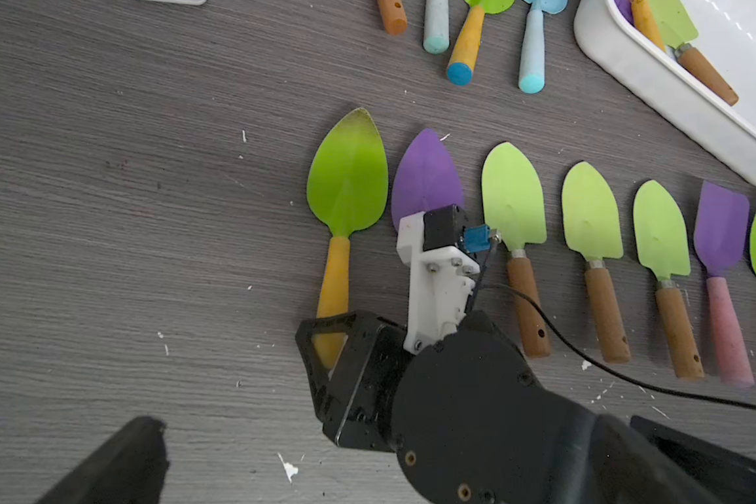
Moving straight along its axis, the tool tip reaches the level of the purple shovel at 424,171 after 0.304 metres.
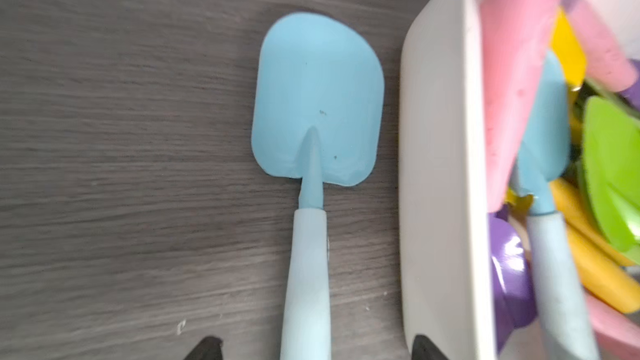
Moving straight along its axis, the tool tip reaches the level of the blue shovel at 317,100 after 0.097 metres.
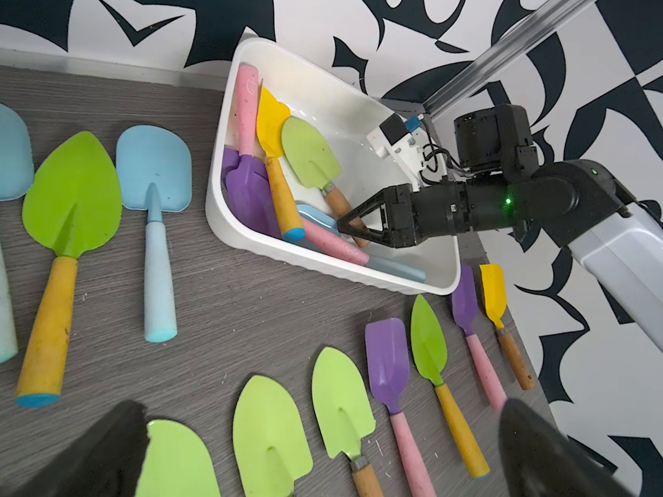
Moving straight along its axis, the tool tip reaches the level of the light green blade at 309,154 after 0.412 metres.
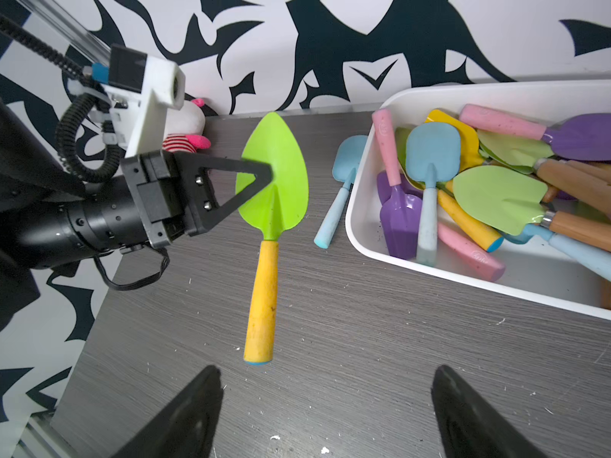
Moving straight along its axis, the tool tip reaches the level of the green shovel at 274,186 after 0.174 metres.
